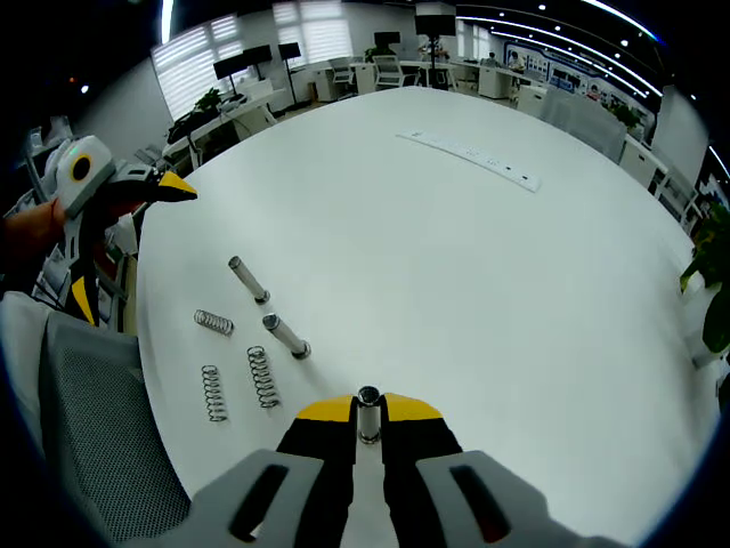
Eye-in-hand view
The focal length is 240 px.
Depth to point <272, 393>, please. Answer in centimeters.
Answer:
Depth: 16.8cm.
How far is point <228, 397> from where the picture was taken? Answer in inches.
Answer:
Roughly 6.6in.
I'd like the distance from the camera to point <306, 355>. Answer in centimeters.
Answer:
Looks like 18.7cm.
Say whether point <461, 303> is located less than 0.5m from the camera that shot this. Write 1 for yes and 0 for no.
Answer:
1
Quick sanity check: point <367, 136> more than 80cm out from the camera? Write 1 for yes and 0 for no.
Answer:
0
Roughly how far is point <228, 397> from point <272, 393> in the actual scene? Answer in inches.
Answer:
Close to 1.9in.
